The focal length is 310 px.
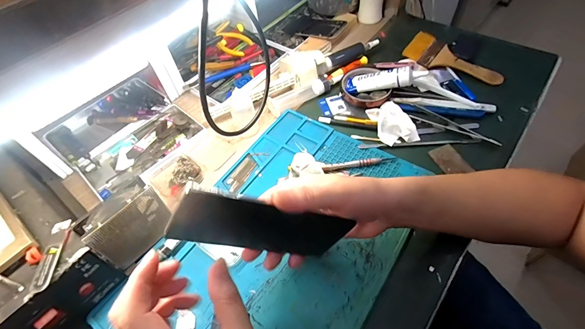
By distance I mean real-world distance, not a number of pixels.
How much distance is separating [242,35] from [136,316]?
0.53 metres

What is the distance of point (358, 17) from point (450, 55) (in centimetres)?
21.8

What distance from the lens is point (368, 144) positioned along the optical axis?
450 mm

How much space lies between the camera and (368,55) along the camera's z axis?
56.3 cm

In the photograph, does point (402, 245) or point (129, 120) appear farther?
point (129, 120)

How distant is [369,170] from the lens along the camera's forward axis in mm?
423

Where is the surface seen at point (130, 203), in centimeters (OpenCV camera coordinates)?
(-17.1, 4.1, 32.7)

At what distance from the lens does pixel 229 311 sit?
0.734ft

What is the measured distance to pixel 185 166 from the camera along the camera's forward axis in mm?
441

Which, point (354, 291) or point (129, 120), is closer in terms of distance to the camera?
point (354, 291)

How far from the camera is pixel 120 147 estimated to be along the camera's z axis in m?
0.48

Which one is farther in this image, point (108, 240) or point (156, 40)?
point (156, 40)

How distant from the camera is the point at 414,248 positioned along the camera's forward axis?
35.4cm

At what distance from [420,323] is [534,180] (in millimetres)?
198

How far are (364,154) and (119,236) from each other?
321mm

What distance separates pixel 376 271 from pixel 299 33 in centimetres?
47.4

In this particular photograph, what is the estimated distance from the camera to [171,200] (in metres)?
0.43

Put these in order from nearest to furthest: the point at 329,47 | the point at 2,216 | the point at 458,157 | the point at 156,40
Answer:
1. the point at 2,216
2. the point at 458,157
3. the point at 156,40
4. the point at 329,47

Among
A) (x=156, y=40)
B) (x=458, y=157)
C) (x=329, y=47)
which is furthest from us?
(x=329, y=47)

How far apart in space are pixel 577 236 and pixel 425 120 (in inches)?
8.70

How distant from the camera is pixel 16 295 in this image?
27.4 cm

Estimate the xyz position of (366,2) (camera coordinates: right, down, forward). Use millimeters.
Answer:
(148, -325, 617)

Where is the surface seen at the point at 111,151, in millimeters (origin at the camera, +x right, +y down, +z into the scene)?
(-282, -21, 484)
